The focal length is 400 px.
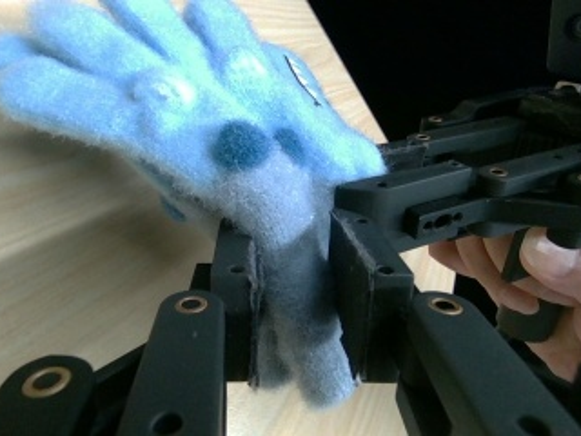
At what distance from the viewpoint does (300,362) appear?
9.0cm

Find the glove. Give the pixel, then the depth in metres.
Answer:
(238, 155), 0.090 metres

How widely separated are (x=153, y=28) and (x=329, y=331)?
86 mm

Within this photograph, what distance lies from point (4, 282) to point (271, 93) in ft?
0.289

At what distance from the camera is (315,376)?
0.296 ft

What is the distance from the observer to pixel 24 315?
101mm

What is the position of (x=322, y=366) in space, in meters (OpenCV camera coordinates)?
(0.007, 0.034, 0.090)

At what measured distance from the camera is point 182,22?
10.3 centimetres

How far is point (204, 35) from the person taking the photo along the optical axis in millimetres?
107

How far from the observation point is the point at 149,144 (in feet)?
0.281

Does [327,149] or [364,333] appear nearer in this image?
[364,333]

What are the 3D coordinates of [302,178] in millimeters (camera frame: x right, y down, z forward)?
(3, -10, 102)

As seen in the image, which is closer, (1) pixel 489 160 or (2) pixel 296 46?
(1) pixel 489 160

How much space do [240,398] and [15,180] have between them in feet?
0.351

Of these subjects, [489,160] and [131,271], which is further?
[489,160]

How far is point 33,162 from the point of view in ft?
0.388

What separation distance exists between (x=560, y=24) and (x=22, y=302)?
207 millimetres

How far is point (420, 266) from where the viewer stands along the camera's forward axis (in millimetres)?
344
